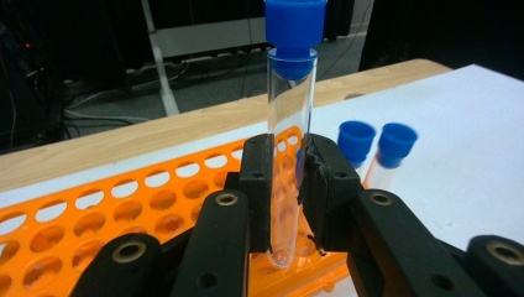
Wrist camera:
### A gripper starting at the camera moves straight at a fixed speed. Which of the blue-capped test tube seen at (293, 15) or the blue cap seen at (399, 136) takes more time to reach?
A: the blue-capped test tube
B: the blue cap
B: the blue cap

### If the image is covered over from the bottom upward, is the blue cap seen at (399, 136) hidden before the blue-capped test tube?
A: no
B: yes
B: yes

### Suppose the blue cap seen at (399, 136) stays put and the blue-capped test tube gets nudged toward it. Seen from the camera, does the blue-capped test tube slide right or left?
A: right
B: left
A: right

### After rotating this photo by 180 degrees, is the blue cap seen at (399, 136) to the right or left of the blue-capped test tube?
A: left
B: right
A: left

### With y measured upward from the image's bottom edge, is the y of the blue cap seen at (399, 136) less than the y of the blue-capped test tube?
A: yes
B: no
A: yes

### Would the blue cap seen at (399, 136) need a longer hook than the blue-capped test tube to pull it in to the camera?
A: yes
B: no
A: yes

